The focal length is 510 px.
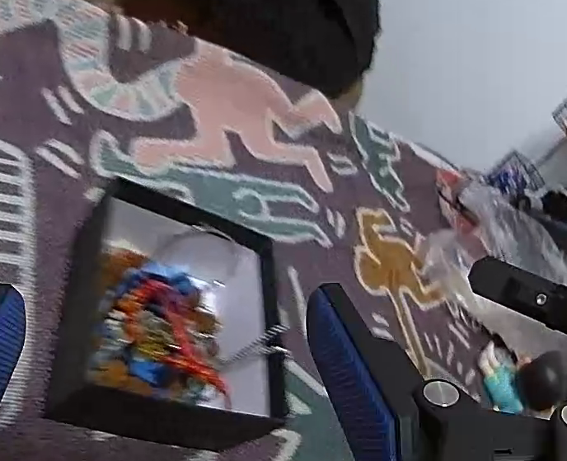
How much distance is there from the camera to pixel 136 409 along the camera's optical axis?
202 mm

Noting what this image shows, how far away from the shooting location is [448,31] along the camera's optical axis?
1182mm

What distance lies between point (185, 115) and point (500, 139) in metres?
0.881

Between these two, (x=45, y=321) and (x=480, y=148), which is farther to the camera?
(x=480, y=148)

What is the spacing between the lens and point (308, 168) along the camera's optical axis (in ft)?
1.671

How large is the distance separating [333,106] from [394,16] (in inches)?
35.52

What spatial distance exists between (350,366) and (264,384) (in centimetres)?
17.0

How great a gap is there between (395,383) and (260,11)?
0.647 m

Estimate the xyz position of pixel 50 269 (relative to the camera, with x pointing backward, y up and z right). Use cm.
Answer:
(-25.7, -2.4, -12.6)

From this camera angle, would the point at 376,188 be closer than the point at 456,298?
No

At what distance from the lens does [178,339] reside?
25.0cm

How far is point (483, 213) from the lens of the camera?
59.1cm

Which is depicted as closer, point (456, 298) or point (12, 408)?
point (12, 408)

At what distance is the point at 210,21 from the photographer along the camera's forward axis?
0.666 metres

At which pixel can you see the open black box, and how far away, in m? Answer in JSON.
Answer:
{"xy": [167, 413], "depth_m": 0.207}

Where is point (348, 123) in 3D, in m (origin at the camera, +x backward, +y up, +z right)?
(-0.581, 0.122, 0.078)

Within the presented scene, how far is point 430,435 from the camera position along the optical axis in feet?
0.263

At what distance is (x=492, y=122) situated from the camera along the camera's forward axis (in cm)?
109.3
